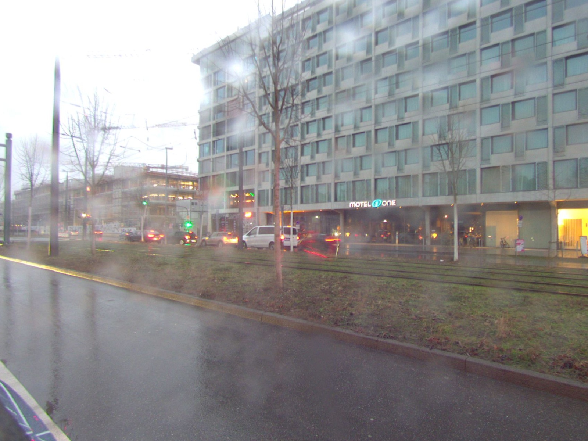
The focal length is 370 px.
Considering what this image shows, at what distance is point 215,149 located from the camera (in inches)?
2649

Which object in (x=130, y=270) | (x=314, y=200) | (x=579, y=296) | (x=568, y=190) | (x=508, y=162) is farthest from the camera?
(x=314, y=200)

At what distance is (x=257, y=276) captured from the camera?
10.4 metres

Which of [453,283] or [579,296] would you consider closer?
[579,296]

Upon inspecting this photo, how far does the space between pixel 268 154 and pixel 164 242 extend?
25.3m

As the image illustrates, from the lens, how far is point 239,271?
1142cm

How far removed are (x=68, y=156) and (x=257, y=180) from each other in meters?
42.2

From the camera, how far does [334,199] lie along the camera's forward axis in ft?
152

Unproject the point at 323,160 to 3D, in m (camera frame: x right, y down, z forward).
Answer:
(3.83, -7.57, 47.34)

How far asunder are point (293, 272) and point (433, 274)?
4015 millimetres

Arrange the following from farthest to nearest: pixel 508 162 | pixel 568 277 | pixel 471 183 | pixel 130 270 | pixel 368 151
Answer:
pixel 368 151
pixel 471 183
pixel 508 162
pixel 130 270
pixel 568 277

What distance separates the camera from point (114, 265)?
13725mm

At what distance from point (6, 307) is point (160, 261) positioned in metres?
8.73

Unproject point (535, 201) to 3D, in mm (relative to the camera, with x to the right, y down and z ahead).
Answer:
(21119, -1656, 31461)

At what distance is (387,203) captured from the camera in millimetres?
40755

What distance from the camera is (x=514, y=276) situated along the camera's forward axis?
989cm

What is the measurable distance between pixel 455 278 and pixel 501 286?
1454 mm

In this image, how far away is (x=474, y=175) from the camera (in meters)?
34.9

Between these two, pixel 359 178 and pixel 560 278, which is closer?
pixel 560 278

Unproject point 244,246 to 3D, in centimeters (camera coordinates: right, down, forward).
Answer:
(-384, 192, 2847)

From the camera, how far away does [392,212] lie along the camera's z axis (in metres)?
42.9

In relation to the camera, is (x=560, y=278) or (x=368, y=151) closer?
(x=560, y=278)

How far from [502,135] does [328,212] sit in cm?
2267
